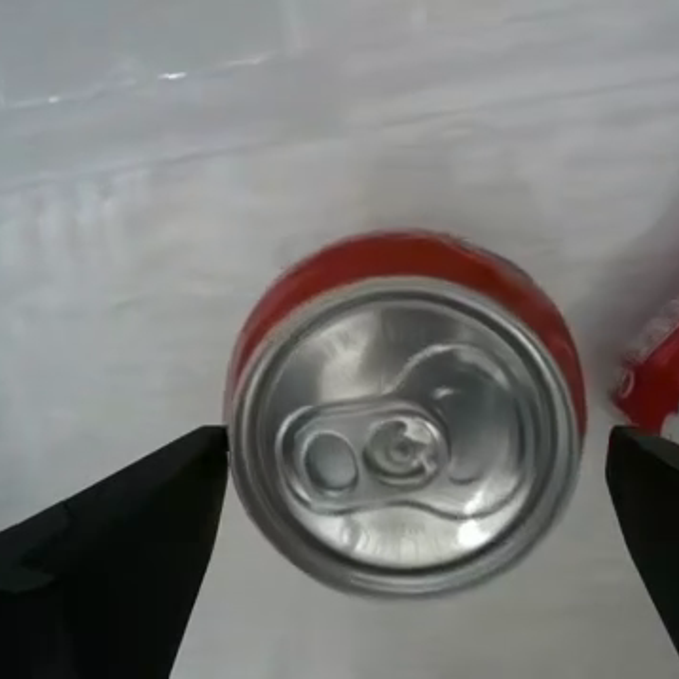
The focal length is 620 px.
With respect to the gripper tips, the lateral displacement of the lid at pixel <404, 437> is 2 mm left.
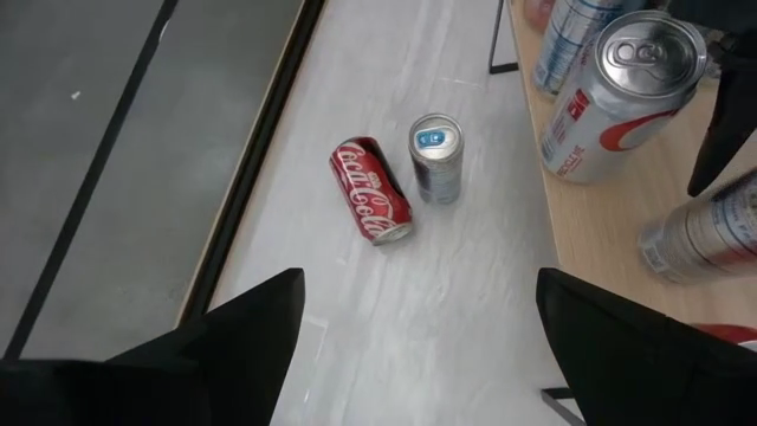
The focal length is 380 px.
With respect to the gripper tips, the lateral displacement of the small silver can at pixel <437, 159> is 40 mm right.
